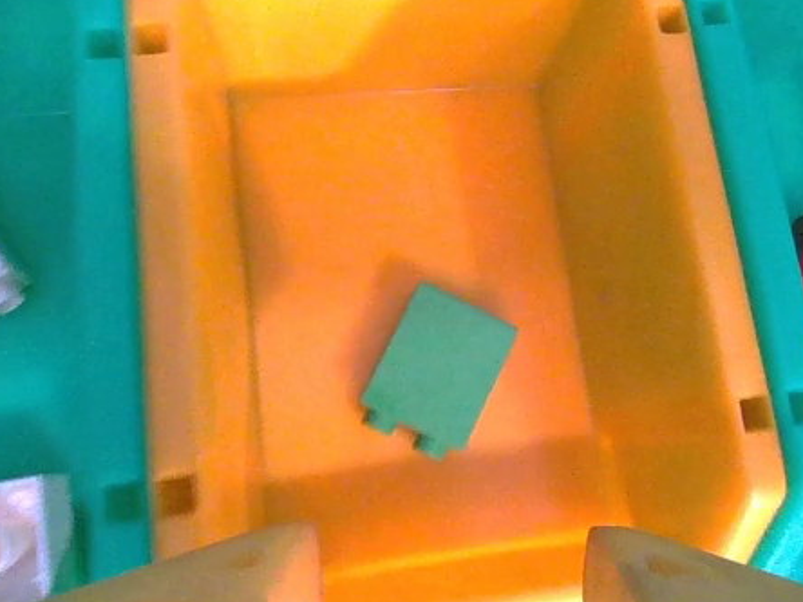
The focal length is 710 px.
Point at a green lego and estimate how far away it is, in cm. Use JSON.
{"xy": [438, 369], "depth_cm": 19.5}
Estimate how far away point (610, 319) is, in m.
0.197
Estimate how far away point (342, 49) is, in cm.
19.9
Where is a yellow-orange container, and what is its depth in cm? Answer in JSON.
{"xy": [163, 252], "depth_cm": 13.2}
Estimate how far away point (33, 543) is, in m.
0.169
